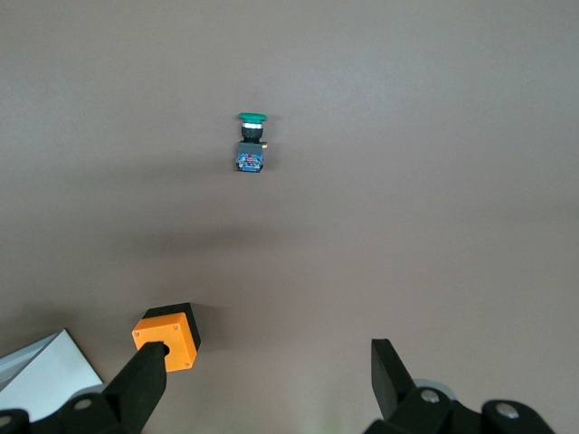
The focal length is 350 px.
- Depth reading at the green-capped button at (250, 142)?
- Roughly 18.9 inches from the viewpoint.
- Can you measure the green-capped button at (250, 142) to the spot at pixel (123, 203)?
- They're about 8.4 inches apart.
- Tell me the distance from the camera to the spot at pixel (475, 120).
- The camera is 19.5 inches from the spot at pixel (475, 120).
